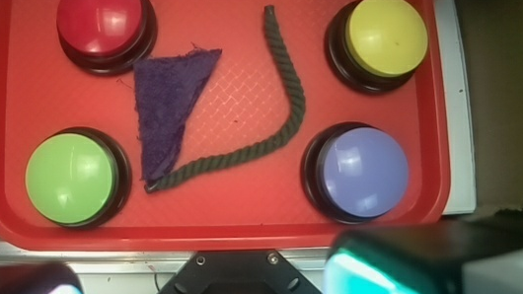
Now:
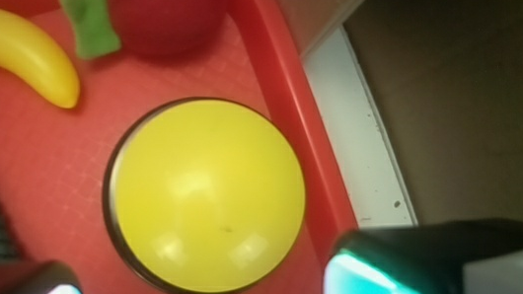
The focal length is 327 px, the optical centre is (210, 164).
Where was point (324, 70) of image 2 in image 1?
[438, 12]
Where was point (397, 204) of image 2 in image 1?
[459, 91]
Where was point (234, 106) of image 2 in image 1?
[404, 1]
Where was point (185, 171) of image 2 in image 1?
[382, 16]
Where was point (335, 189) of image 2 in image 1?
[434, 59]
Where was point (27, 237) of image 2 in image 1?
[283, 40]
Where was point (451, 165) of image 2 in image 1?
[492, 67]
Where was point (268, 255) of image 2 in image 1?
[405, 62]
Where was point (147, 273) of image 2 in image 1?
[350, 58]
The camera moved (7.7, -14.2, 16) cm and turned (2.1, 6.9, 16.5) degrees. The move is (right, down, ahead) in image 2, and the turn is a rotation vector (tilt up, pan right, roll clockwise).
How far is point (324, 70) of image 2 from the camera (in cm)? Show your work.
Same point in image 1: (438, 12)
Lens distortion: too large to triangulate
Estimated depth ~ 17.1 cm
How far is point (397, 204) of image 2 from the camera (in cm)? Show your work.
Same point in image 1: (459, 91)
Lens distortion: too large to triangulate
Estimated depth ~ 16.9 cm
